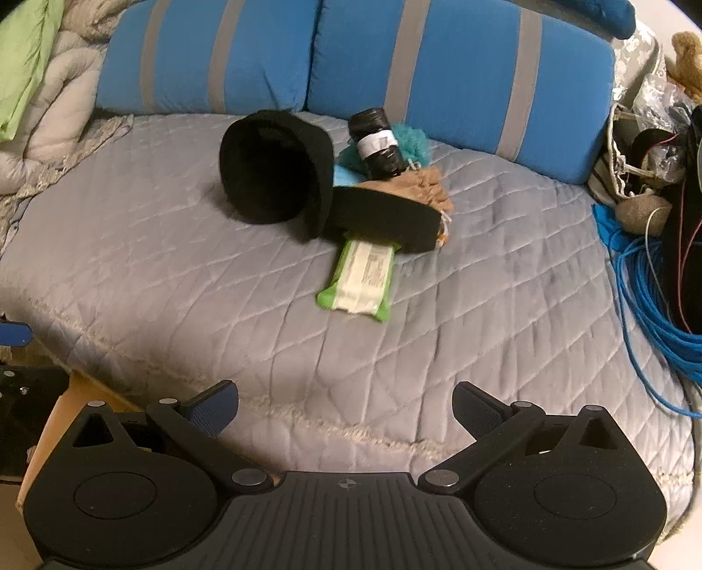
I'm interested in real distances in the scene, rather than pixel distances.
Point x=502, y=433 lies at a distance from point x=476, y=417 of about 3.9 cm.
Of point x=476, y=417 and point x=334, y=209, the one nearer the lens is point x=476, y=417.
The estimated depth of point x=592, y=397 from the camera is 24.0 cm.
The distance separating point x=493, y=353 and point x=444, y=422 is roughly 7.8 cm.
Point x=493, y=353 sits 26.6 cm from the camera.
From where the picture was taken, point x=444, y=422 is about 23.7 cm away.
